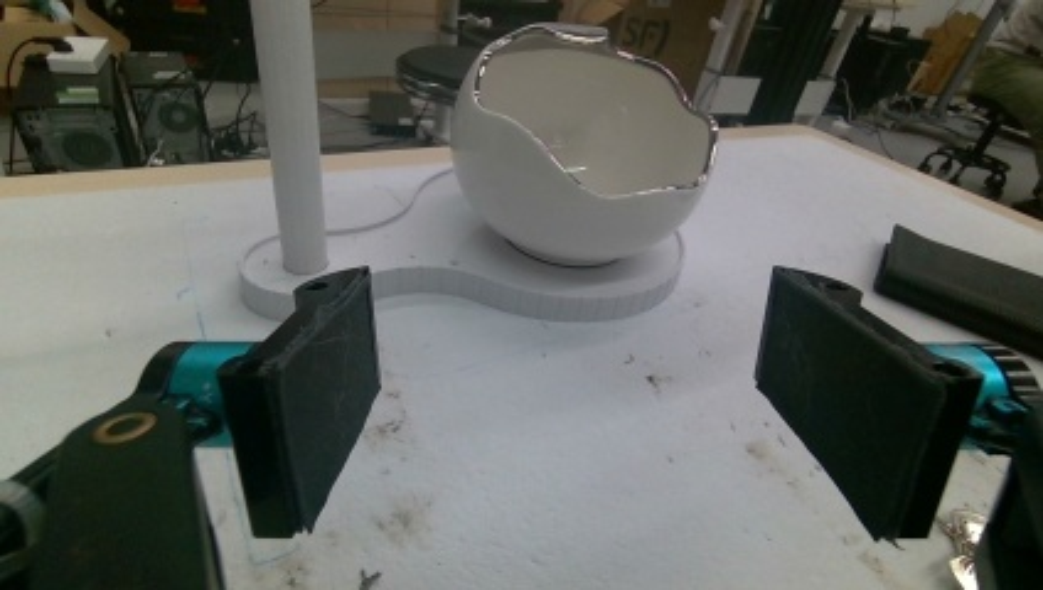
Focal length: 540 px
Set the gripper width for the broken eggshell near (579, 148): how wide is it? 12.5 centimetres or so.
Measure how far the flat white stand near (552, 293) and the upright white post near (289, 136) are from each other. 13.6 centimetres or so.
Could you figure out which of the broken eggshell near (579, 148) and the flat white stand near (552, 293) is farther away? That would be the broken eggshell.
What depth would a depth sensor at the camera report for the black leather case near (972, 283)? Approximately 33.9 centimetres.
